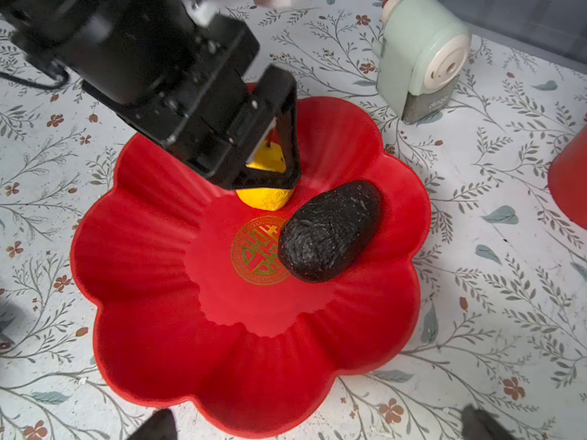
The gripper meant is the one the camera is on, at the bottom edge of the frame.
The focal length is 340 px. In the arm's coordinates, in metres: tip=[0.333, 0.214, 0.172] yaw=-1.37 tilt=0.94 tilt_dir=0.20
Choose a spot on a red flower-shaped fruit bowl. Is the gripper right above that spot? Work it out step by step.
Red flower-shaped fruit bowl: pixel (254, 385)
Spot straight below the gripper: (318, 425)
Gap right in the image ≈ -0.042 m
Gap up in the image ≈ 0.022 m
Image right, in the arm's axes = (cos(yaw), sin(yaw)) = (cos(-1.37), sin(-1.37)) = (0.199, -0.980)
Image up, in the arm's axes = (-sin(yaw), cos(yaw)) = (0.980, 0.199)
Move = gap right · image right + gap up · image up = -0.042 · (0.199, -0.980) + 0.022 · (0.980, 0.199) = (0.013, 0.046) m
Goal = tip + move = (0.333, 0.214) + (0.013, 0.046) = (0.346, 0.260) m
Distance to move = √(0.013² + 0.046²) = 0.048 m
Lined up (within 0.02 m)? 0.048 ≥ 0.02, so no
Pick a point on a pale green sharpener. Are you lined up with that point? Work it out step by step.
Pale green sharpener: pixel (424, 56)
Spot straight below the gripper: (318, 425)
Gap right in the image ≈ 0.086 m
Gap up in the image ≈ 0.249 m
Image right, in the arm's axes = (cos(yaw), sin(yaw)) = (cos(-1.37), sin(-1.37)) = (0.199, -0.980)
Image up, in the arm's axes = (-sin(yaw), cos(yaw)) = (0.980, 0.199)
Move = gap right · image right + gap up · image up = 0.086 · (0.199, -0.980) + 0.249 · (0.980, 0.199) = (0.261, -0.035) m
Goal = tip + move = (0.333, 0.214) + (0.261, -0.035) = (0.594, 0.179) m
Distance to move = √(0.261² + (-0.035)²) = 0.263 m
Lined up (within 0.02 m)? 0.263 ≥ 0.02, so no
